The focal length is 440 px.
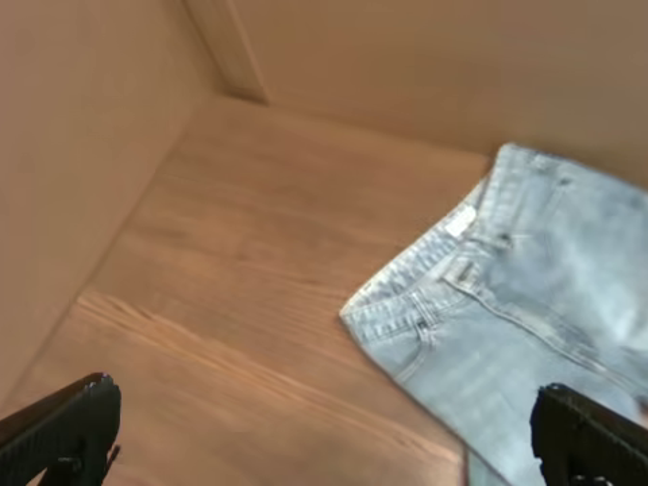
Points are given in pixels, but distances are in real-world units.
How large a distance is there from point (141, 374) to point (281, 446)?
0.21m

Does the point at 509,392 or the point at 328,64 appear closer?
the point at 509,392

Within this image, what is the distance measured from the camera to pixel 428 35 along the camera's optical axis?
0.48 metres

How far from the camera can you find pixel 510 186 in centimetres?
54.0

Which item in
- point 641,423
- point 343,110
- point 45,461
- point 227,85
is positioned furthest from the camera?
point 227,85

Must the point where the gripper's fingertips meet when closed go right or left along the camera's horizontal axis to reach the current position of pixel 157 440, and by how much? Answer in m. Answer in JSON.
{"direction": "left", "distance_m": 0.198}

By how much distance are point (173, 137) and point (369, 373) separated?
0.48 meters

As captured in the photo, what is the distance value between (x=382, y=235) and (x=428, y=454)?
0.871ft

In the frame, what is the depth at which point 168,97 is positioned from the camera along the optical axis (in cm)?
67.0

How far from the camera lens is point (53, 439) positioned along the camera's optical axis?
0.243ft

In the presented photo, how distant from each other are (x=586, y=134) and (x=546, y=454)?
524mm

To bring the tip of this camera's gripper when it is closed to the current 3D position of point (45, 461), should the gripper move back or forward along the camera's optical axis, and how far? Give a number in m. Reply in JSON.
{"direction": "back", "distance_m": 0.023}

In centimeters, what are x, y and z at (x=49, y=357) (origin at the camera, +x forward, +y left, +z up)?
(59.4, 37.2, -15.5)

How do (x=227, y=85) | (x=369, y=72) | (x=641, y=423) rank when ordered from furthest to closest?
(x=227, y=85) > (x=369, y=72) > (x=641, y=423)

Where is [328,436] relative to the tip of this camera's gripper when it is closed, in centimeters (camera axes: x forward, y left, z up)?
(39.0, -0.5, -18.1)

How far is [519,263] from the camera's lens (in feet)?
1.65

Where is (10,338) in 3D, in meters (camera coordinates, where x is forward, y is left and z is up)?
(0.553, 0.396, -0.120)

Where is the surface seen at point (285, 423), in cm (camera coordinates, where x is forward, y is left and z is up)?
(50.0, 4.4, -20.6)

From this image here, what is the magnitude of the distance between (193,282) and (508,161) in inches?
17.43

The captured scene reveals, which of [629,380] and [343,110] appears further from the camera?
[343,110]

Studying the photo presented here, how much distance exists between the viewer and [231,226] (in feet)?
2.07

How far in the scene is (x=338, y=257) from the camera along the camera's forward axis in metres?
0.58

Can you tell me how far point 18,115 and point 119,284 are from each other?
0.25 m

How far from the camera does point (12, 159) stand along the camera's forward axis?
1.603ft

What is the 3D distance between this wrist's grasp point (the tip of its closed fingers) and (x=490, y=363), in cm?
41.2

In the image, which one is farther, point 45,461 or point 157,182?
point 157,182

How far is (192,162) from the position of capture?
697 millimetres
